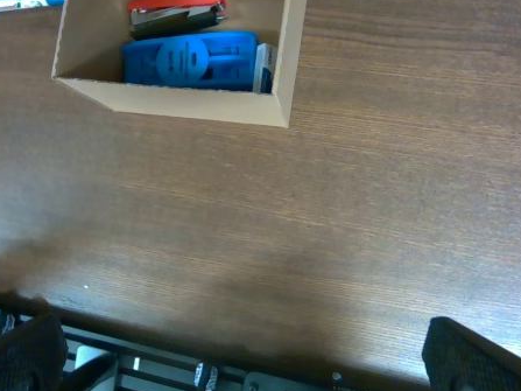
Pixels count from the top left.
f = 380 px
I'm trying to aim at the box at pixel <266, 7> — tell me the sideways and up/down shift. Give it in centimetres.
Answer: right 1.8 centimeters, up 8.4 centimeters
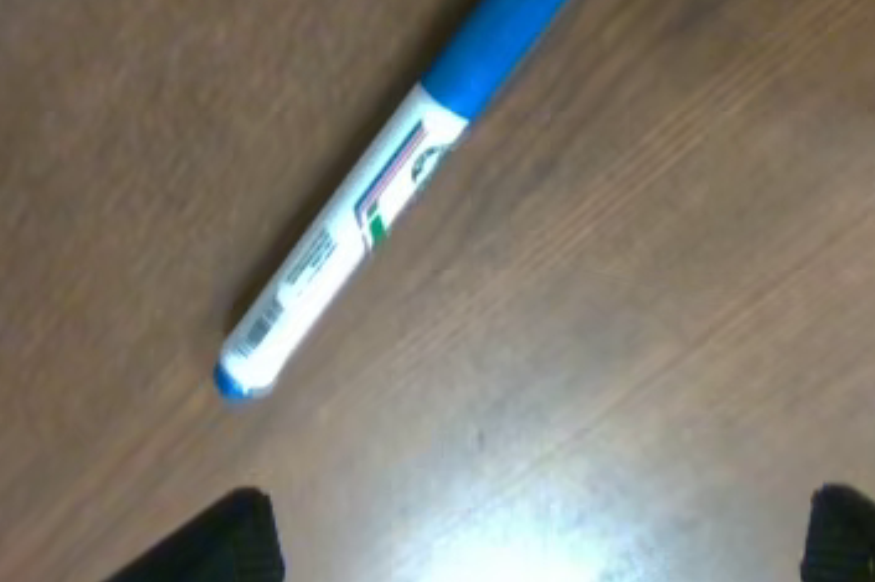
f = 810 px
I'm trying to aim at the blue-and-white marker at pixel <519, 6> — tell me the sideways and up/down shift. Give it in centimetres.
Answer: left 0.6 centimeters, up 4.1 centimeters
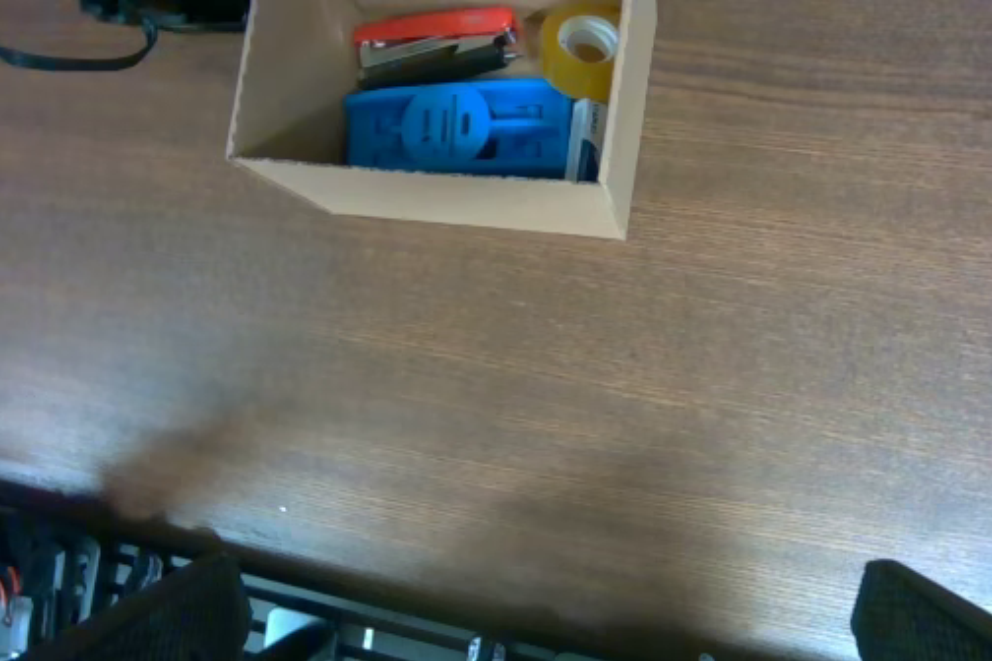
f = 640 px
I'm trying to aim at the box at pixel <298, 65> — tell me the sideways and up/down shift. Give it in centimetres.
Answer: left 14.6 centimeters, up 7.0 centimeters
